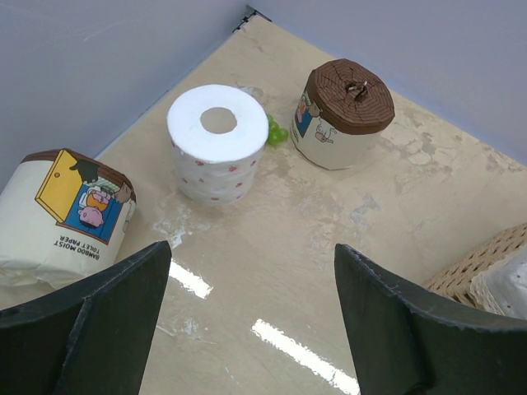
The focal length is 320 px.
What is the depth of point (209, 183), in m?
0.371
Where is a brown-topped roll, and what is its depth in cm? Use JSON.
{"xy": [354, 100], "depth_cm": 40.8}
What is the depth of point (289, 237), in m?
0.430
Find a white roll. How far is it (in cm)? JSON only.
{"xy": [216, 164], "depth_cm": 33.4}
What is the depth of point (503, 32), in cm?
45.9
